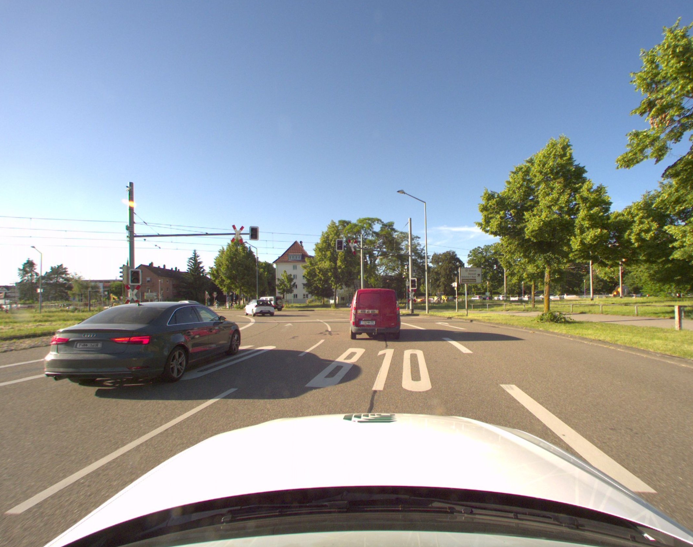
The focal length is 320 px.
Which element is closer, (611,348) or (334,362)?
(334,362)

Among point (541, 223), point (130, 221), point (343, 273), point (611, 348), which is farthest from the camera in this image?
point (343, 273)

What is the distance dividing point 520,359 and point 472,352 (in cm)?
124

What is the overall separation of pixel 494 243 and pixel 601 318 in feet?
22.7

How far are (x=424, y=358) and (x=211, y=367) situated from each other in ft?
15.5

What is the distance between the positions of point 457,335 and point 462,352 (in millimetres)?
3724

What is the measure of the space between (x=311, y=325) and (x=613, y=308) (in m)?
21.8

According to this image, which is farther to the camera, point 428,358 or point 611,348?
point 611,348

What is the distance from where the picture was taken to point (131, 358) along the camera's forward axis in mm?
4702

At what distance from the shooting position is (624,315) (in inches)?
683

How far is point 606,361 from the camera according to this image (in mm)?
6689

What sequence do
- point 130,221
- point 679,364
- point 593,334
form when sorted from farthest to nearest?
point 130,221 → point 593,334 → point 679,364

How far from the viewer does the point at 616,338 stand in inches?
362

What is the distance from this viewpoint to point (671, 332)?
1045cm

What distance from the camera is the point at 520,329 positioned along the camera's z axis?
1362cm

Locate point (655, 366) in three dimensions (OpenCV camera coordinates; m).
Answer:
(6.49, 1.91, 6.16)

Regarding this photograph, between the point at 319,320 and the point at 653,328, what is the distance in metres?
16.1

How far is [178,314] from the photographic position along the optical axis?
20.5ft

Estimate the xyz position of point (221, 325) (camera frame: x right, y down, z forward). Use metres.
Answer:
(-2.96, 1.24, 7.65)

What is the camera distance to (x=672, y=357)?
6.62m

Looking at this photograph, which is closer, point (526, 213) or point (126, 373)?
point (126, 373)

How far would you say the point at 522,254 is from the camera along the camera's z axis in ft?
57.3

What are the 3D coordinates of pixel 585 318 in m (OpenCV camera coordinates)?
(13.50, 2.51, 16.99)
